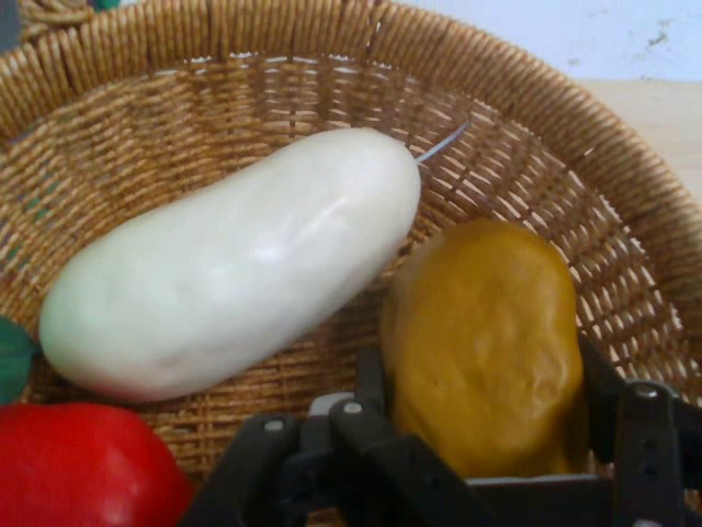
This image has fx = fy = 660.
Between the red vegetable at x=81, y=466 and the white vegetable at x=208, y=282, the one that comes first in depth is the red vegetable.
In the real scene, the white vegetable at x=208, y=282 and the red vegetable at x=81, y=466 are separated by 6 centimetres, point to point.
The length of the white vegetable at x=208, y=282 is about 13 centimetres.
